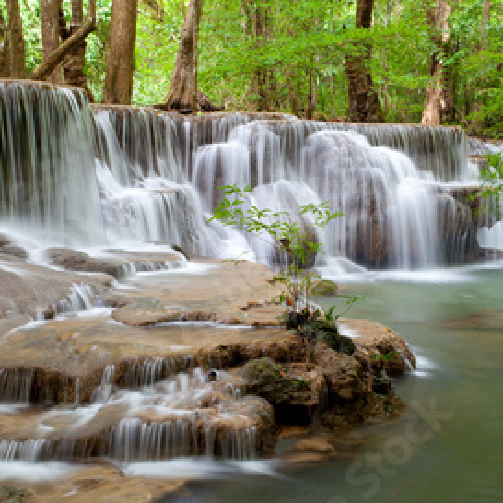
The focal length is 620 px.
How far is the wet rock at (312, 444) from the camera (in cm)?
439.1
